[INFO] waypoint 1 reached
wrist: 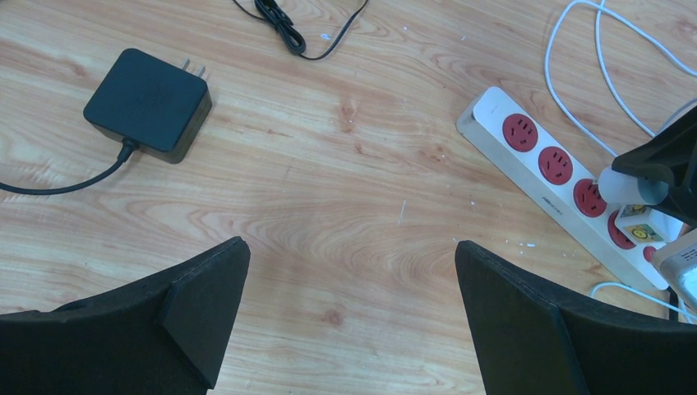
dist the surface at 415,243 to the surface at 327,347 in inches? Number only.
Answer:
4.4
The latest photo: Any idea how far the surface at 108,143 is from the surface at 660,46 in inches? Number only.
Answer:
24.0
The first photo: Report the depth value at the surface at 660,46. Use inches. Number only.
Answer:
17.2
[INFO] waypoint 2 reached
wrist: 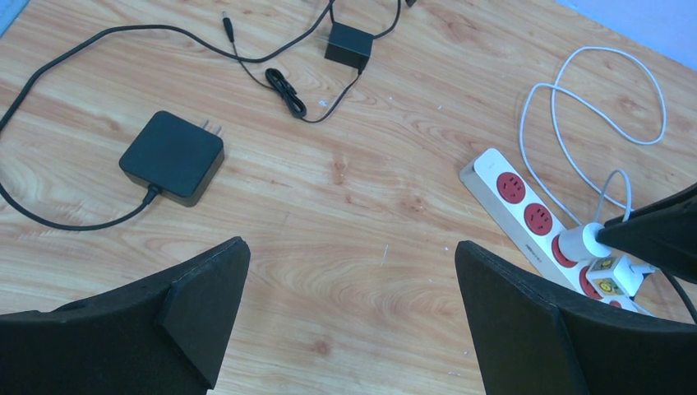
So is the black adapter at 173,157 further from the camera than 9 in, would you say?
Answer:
Yes.
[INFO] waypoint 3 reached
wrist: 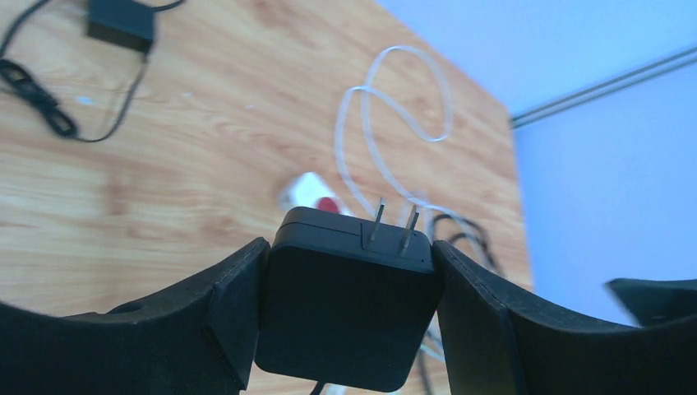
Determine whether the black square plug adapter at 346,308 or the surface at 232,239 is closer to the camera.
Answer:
black square plug adapter at 346,308
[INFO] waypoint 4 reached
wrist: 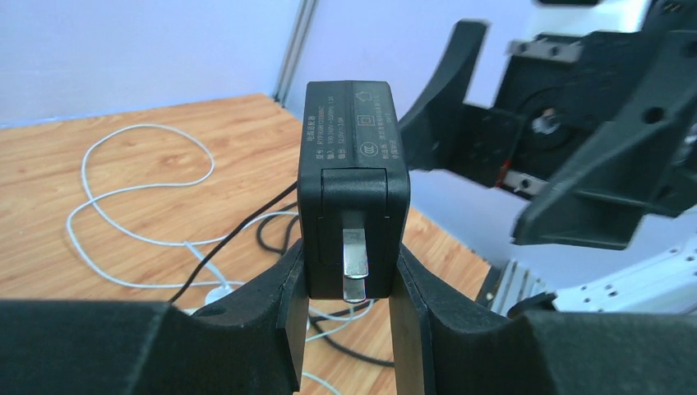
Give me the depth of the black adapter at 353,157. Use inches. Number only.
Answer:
3.8
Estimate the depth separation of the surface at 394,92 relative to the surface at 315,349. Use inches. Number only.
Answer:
14.6
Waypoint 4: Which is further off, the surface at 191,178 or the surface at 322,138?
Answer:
surface at 191,178
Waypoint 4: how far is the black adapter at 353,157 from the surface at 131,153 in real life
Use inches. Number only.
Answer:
24.3
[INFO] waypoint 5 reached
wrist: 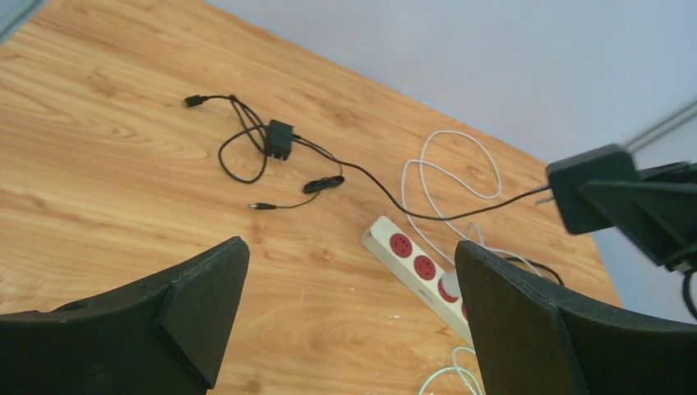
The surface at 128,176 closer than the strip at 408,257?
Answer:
Yes.
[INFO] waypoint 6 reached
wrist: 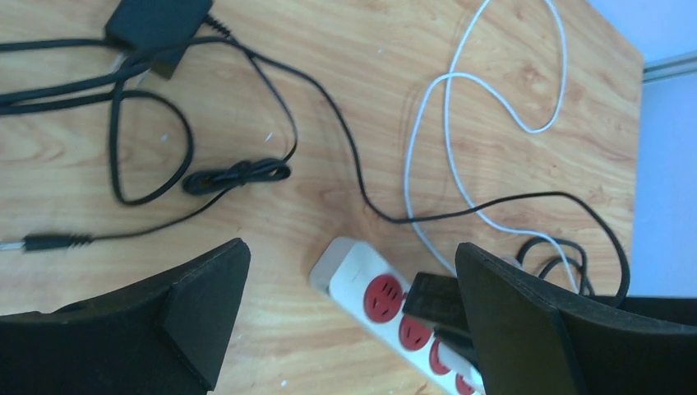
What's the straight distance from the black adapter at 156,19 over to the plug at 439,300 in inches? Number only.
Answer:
8.5
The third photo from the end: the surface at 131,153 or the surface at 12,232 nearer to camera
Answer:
surface at 12,232
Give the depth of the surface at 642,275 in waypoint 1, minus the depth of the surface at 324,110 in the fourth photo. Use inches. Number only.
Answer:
8.3
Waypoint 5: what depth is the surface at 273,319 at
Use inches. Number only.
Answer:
15.2
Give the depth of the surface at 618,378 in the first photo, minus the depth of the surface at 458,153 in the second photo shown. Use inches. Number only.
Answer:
-14.2
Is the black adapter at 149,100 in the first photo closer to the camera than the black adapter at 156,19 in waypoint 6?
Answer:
No.
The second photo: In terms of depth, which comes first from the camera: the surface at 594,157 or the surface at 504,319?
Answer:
surface at 504,319
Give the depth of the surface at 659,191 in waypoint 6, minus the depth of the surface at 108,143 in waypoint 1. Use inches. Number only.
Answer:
15.8
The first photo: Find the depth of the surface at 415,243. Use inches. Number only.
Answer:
12.0
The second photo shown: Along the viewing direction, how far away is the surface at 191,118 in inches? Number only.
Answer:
13.3
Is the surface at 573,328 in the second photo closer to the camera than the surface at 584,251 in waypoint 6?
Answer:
Yes.
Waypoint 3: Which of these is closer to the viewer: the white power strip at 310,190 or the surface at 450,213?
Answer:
white power strip at 310,190
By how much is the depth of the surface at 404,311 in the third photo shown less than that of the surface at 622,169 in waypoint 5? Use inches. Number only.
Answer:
6.1
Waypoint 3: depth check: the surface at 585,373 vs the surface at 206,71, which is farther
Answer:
surface at 206,71
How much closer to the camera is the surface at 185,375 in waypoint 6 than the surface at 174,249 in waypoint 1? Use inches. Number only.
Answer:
6.4
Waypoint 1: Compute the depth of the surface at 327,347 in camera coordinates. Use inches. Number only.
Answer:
10.6
